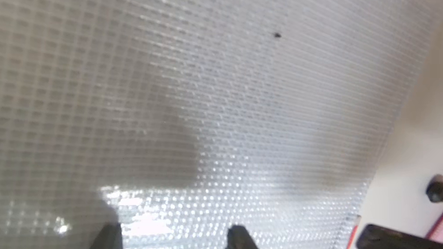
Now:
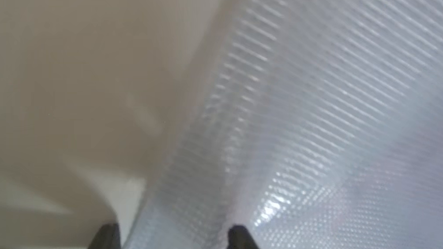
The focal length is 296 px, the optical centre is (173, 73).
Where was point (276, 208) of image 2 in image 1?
out of view
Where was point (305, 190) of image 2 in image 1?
out of view
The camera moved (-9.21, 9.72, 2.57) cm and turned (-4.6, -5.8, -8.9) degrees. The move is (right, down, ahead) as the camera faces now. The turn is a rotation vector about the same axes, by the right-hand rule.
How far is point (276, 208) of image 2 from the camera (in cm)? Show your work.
In image 1: out of view, so can't triangulate
Estimated depth ≈ 10.6 cm
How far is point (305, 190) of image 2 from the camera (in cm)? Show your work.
In image 1: out of view, so can't triangulate
Estimated depth ≈ 10.8 cm
